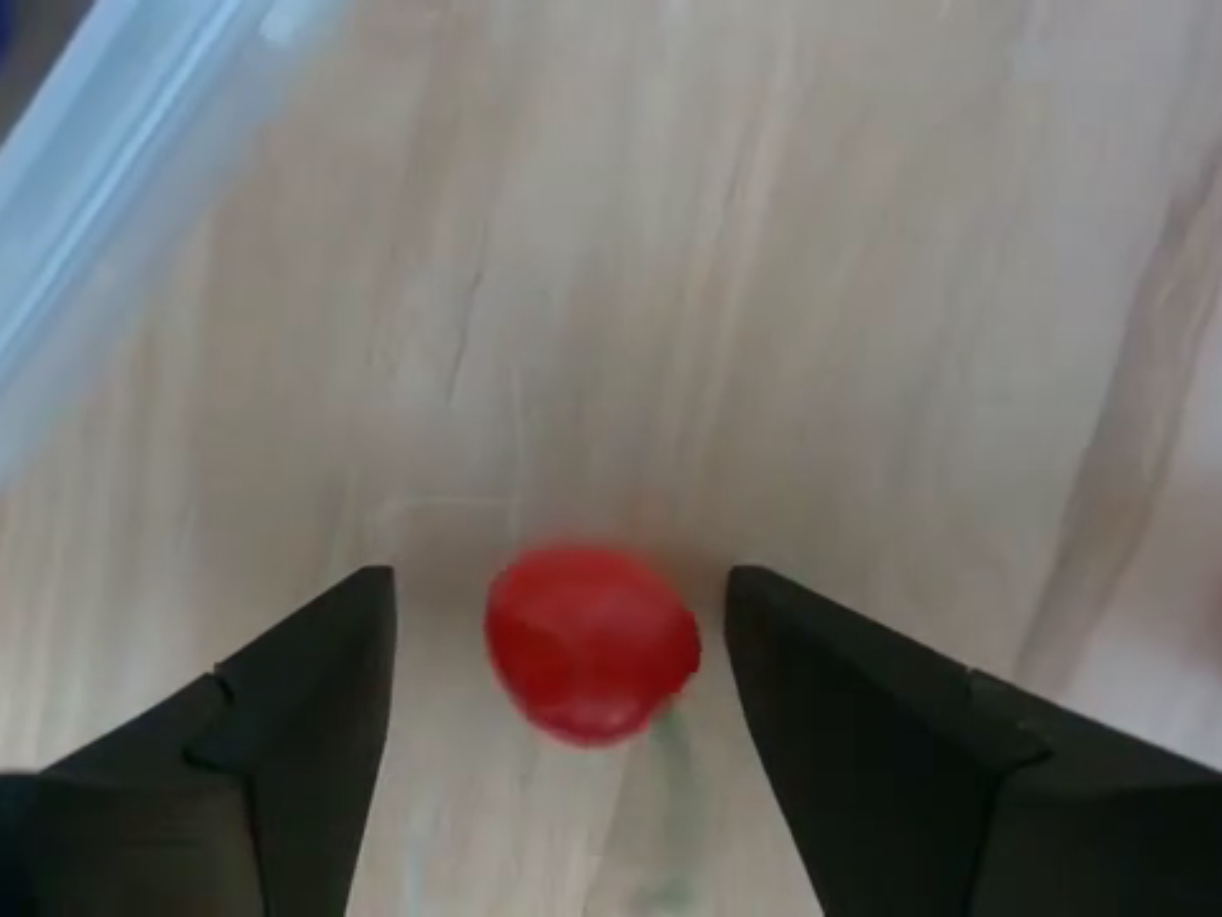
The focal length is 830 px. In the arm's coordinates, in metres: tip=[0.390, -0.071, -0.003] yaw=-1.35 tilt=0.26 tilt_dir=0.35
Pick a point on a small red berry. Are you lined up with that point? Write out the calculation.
Small red berry: pixel (589, 640)
Spot straight below the gripper: (568, 609)
Offset right in the picture ~ 0.002 m
Offset up in the picture ~ -0.001 m
Picture right, in the arm's axes = (cos(yaw), sin(yaw)) = (cos(-1.35), sin(-1.35)) = (0.219, -0.976)
Picture up, in the arm's axes = (-sin(yaw), cos(yaw)) = (0.976, 0.219)
Move = offset right * picture right + offset up * picture up = 0.002 * (0.219, -0.976) + (-0.001) * (0.976, 0.219) = (-0.001, -0.002) m
New position = tip + move = (0.390, -0.071) + (-0.001, -0.002) = (0.389, -0.073) m
Distance to move = sqrt((-0.001)**2 + (-0.002)**2) = 0.002 m
Lined up (within 0.02 m)? 0.002 < 0.02, so yes
